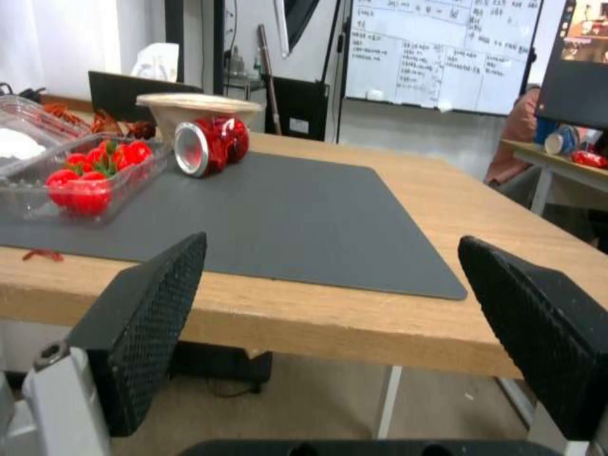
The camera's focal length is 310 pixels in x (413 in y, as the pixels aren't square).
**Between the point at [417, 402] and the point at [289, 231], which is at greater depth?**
The point at [417, 402].

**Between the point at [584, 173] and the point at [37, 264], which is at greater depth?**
The point at [584, 173].

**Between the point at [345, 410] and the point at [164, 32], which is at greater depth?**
The point at [345, 410].

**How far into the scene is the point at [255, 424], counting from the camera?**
Approx. 1060mm.

